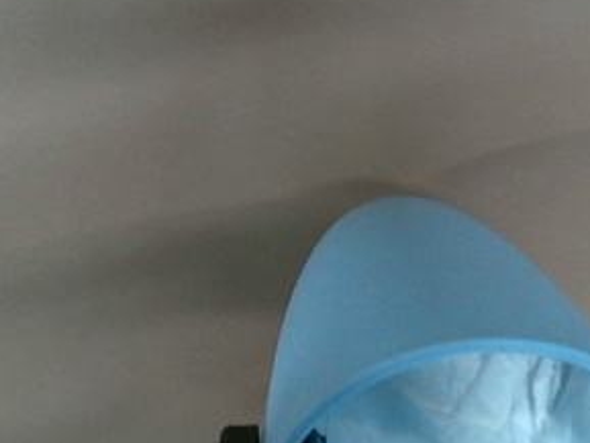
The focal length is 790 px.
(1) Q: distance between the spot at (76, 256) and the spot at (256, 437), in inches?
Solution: 4.6 inches
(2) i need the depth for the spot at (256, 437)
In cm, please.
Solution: 15.9 centimetres
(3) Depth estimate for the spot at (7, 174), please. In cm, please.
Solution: 24.0 centimetres
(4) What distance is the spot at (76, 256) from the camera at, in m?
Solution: 0.253 metres
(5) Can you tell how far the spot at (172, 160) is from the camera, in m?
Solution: 0.241 metres
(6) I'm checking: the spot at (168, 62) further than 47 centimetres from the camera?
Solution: No
